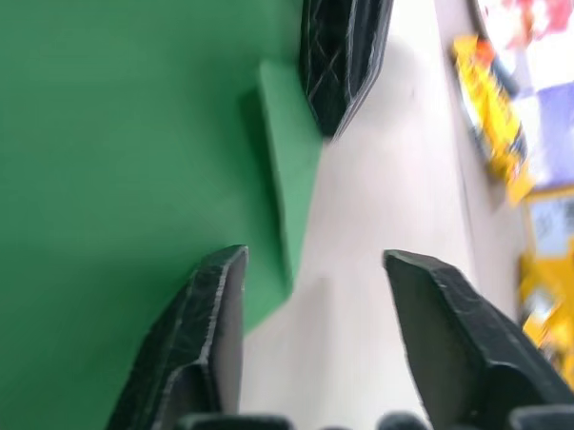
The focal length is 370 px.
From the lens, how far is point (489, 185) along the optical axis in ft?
1.027

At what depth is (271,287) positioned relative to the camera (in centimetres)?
11.1

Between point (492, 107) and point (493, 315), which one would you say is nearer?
point (493, 315)

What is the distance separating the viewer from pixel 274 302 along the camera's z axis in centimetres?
11.1

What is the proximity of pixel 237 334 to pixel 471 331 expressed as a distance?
0.045 metres

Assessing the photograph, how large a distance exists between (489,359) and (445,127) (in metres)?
0.233

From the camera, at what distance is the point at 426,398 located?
0.251 ft

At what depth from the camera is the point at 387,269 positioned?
0.099 metres

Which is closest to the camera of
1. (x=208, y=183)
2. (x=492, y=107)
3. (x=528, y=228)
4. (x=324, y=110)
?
(x=208, y=183)

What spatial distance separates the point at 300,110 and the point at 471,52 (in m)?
0.247

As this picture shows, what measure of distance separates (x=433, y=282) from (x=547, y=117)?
0.402 metres

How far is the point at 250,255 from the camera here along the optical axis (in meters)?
0.104

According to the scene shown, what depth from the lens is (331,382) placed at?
0.130 m

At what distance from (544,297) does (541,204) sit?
0.106 m

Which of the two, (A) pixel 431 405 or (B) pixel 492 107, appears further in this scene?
(B) pixel 492 107

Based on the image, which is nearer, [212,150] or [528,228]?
[212,150]

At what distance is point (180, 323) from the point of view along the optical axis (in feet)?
0.212

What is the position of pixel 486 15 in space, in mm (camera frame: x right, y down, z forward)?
(196, -195, 355)

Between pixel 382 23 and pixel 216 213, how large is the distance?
8.3cm

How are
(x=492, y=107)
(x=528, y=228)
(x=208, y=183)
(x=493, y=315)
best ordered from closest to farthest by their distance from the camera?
(x=493, y=315) < (x=208, y=183) < (x=492, y=107) < (x=528, y=228)

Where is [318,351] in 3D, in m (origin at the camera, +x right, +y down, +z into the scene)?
(0.011, 0.047, 0.127)

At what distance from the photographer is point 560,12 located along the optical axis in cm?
33.8

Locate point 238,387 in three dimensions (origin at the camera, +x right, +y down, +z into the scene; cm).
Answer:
(-1.0, 3.5, 7.6)
